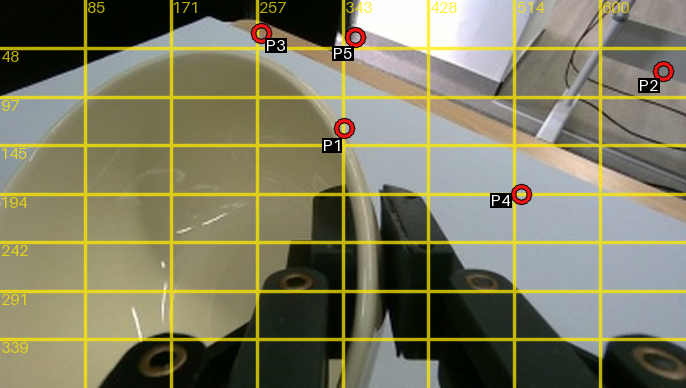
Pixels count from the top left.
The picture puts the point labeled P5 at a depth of 1998mm.
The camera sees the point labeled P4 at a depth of 328mm.
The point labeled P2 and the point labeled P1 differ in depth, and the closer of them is the point labeled P1.
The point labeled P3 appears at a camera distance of 520mm.
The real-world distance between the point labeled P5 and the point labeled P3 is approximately 1596mm.
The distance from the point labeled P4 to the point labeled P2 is 1692mm.
